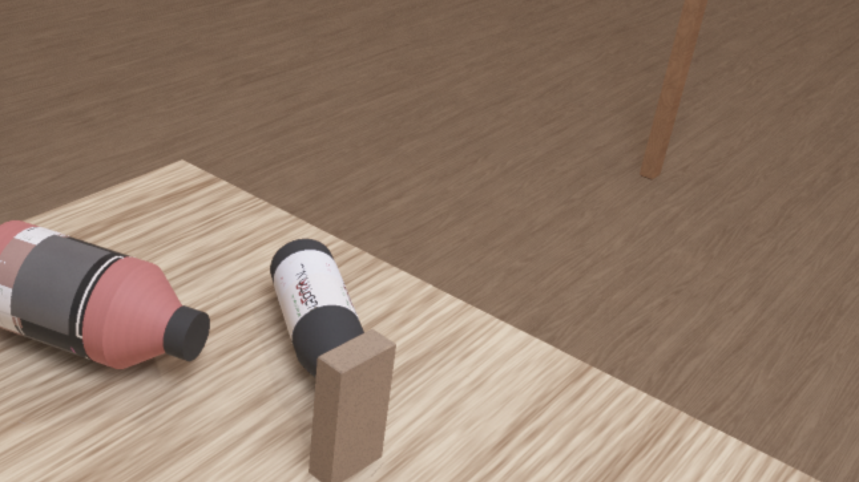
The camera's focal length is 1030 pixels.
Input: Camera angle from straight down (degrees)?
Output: 60
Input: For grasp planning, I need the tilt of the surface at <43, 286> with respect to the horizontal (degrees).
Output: 51
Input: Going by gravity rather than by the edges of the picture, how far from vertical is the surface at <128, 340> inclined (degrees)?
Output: 3
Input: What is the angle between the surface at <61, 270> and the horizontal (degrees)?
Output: 29
